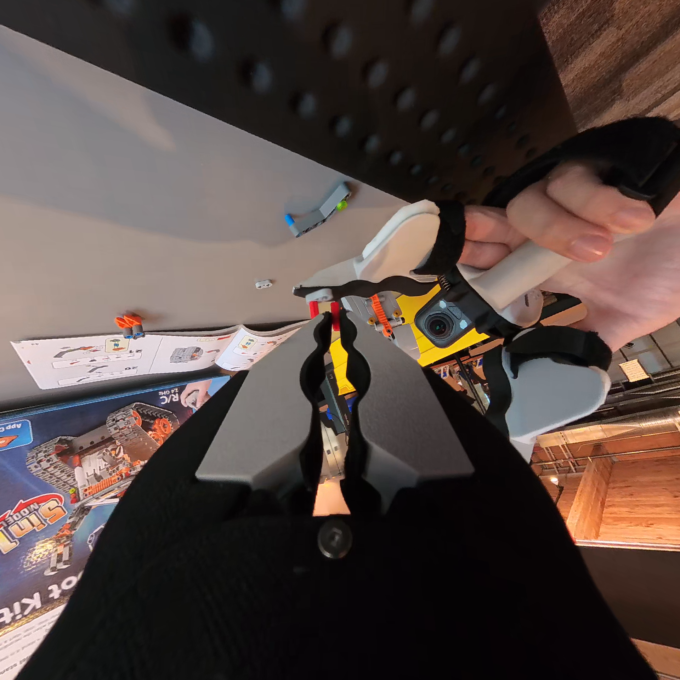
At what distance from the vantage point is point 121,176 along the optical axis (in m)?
0.14

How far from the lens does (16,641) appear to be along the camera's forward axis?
34.6 centimetres

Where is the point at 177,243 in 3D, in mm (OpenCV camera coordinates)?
(-109, -65, 192)

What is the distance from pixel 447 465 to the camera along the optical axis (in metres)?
0.07

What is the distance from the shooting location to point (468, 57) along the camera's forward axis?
4.98 inches

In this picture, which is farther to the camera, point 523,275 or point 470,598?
point 523,275

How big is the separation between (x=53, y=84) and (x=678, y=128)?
22.4 cm

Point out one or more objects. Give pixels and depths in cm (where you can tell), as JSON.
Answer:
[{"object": "open instruction booklet", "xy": [129, 353], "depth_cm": 30.4}, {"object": "tiny grey link", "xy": [263, 283], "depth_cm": 27.3}, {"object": "blue kit box", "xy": [92, 460], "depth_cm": 33.9}, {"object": "red peg", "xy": [335, 317]}, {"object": "bent grey beam", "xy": [318, 213], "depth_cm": 20.7}, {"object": "orange toothed bar", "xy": [381, 312], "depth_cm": 32.2}]

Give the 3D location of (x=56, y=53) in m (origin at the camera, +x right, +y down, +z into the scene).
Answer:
(-0.095, -0.097, 0.096)

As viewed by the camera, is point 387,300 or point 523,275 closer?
point 523,275

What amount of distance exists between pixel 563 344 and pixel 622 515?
19.878 ft

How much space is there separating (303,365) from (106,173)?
138 mm

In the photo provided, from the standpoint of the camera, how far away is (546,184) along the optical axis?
0.437 ft

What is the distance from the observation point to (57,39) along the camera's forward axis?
82 mm

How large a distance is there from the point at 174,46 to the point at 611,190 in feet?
0.53

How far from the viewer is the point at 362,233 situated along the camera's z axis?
0.26 m

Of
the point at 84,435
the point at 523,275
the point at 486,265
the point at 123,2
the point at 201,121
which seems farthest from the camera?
the point at 84,435

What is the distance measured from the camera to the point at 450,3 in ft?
0.34
